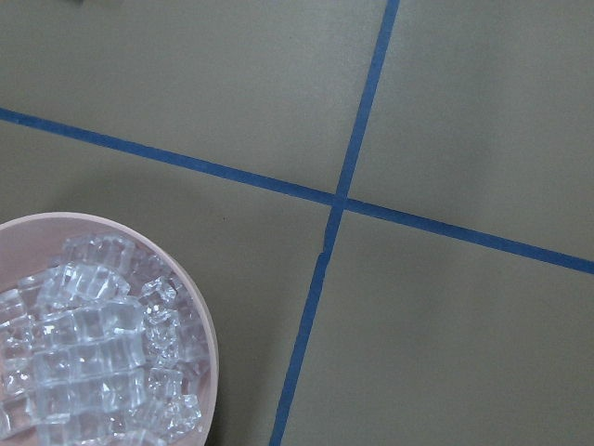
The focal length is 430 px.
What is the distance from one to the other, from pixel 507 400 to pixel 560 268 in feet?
0.369

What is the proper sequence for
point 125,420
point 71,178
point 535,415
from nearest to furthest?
point 125,420 < point 535,415 < point 71,178

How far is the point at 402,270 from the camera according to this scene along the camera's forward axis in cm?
35.0

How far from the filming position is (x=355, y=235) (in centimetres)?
35.4

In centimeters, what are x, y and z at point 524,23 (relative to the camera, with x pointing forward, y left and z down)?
(35.8, -19.0, -16.6)

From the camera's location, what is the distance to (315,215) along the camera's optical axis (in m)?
0.357

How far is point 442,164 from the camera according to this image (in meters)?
0.354

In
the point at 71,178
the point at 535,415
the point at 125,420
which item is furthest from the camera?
the point at 71,178

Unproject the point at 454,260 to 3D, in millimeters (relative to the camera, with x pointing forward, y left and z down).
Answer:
(348, -127, 32)

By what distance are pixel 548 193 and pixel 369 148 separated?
0.149 metres

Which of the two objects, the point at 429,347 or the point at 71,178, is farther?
the point at 71,178

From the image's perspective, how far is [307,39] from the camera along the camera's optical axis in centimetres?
36.7

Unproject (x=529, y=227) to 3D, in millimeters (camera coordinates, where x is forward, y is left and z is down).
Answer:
(347, -187, 5)

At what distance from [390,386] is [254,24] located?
0.323 m

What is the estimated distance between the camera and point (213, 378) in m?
0.255

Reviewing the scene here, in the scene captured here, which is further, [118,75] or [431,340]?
[118,75]

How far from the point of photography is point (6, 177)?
372 millimetres

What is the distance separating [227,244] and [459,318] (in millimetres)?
198

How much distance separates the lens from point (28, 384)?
308 mm

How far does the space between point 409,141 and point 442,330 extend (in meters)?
0.156

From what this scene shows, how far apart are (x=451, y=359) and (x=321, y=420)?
0.115m

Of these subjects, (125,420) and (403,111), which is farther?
(403,111)

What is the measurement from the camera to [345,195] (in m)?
0.356
